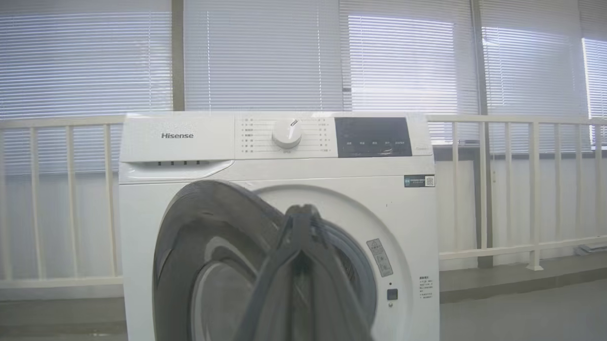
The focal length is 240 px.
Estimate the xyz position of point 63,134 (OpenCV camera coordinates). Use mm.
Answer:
(-1097, -166, 1107)

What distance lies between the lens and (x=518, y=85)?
144.1cm

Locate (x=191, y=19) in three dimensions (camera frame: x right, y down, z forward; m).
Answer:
(-0.603, -0.815, 1.310)

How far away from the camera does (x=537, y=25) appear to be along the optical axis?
144.4cm

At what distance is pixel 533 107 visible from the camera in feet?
4.74

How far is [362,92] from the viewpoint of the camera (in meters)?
1.40

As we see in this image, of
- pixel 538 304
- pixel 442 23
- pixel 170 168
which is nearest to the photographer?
pixel 170 168

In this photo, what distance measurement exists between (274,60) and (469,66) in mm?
1159

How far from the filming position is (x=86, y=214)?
1.13 m

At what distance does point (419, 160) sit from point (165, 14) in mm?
1483

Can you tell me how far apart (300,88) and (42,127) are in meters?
1.21

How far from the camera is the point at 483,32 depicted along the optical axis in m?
1.43

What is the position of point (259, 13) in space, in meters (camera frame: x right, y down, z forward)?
(-0.241, -0.870, 1.348)

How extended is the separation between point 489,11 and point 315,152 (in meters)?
1.74

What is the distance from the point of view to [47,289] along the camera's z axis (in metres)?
1.18

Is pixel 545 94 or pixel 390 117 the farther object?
pixel 545 94

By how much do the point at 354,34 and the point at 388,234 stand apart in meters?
1.29

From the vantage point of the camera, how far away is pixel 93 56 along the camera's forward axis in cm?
123.8

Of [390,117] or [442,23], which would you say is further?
[442,23]

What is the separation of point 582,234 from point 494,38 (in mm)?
1295

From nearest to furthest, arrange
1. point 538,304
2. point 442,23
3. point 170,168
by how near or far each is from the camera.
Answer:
point 170,168 → point 538,304 → point 442,23

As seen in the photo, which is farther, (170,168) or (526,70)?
(526,70)

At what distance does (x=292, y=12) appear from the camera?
4.483 ft
